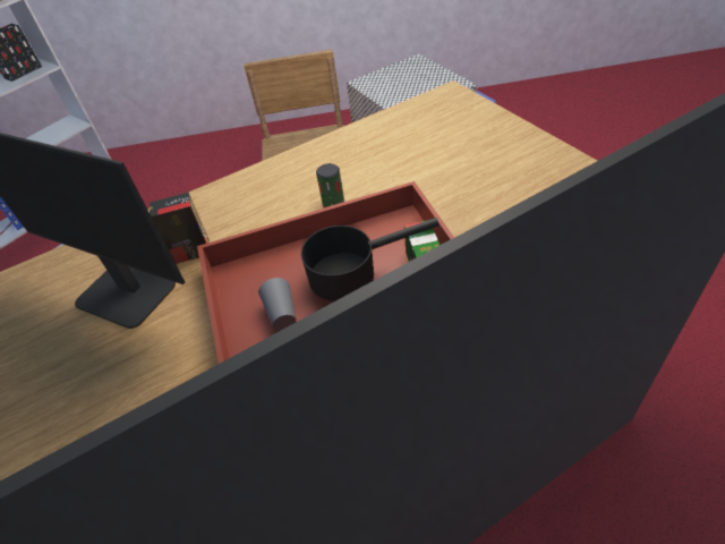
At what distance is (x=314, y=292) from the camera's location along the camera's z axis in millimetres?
1293

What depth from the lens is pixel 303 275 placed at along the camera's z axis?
1.337 meters

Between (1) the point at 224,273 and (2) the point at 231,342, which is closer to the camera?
(2) the point at 231,342

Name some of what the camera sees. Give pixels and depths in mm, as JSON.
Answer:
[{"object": "can", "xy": [330, 185], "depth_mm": 1436}, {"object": "pot", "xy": [344, 256], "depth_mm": 1363}, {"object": "cup", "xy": [278, 303], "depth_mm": 1190}, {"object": "monitor", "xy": [92, 223], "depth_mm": 1147}]

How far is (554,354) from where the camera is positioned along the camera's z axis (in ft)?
3.637

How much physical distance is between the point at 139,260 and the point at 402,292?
736 mm

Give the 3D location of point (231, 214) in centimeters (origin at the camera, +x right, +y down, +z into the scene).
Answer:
(-38.3, -16.7, 154.2)

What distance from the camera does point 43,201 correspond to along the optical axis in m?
1.176

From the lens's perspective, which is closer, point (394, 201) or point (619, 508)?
point (394, 201)

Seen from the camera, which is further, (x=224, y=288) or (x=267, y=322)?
(x=224, y=288)

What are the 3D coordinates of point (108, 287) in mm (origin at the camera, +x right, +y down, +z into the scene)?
(-662, 40, 1373)

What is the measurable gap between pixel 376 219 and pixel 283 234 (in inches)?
10.18

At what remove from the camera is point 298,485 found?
83.8 cm

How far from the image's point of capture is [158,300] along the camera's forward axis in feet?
4.331

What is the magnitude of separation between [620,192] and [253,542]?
822 millimetres

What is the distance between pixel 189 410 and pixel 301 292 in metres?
0.716

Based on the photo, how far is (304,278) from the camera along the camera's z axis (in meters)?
1.331

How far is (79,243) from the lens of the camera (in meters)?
1.250
